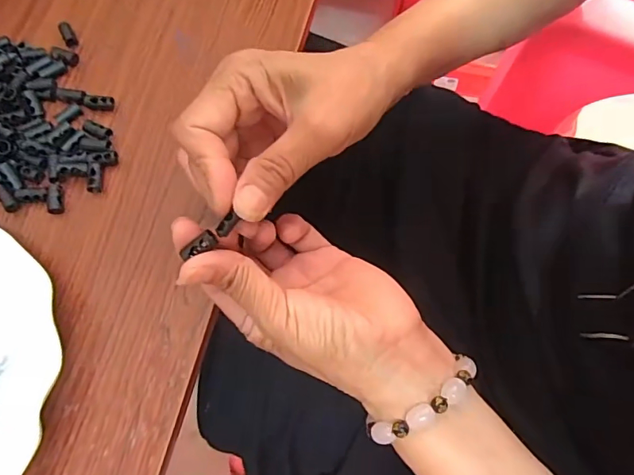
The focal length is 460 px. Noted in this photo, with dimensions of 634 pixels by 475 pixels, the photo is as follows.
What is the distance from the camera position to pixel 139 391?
0.863ft

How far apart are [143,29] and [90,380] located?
253mm

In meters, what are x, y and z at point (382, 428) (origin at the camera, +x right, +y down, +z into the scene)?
(0.032, 0.093, 0.225)

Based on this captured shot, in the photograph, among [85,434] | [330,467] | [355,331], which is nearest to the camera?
[355,331]

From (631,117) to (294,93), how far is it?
0.56m

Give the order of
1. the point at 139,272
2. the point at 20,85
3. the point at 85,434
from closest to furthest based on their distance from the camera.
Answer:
1. the point at 85,434
2. the point at 139,272
3. the point at 20,85

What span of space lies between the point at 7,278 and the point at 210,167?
153mm

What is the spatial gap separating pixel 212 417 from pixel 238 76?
0.25 metres

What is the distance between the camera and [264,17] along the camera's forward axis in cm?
35.6

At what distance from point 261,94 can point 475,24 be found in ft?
0.49

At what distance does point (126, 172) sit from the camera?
310 mm

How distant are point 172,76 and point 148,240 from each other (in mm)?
123

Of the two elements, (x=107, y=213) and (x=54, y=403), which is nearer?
(x=54, y=403)

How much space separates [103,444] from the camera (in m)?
0.25

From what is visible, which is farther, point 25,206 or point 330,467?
point 330,467

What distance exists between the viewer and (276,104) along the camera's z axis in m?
0.23

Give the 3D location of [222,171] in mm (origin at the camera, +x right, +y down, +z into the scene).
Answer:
(-44, -31, 219)

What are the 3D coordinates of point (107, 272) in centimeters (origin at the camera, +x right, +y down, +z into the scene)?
(-13.0, 2.2, 28.8)

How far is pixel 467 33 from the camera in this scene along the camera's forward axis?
282 millimetres

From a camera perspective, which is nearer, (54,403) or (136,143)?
(54,403)

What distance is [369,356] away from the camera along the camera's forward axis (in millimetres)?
219

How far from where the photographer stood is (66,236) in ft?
0.97

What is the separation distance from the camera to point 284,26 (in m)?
0.35
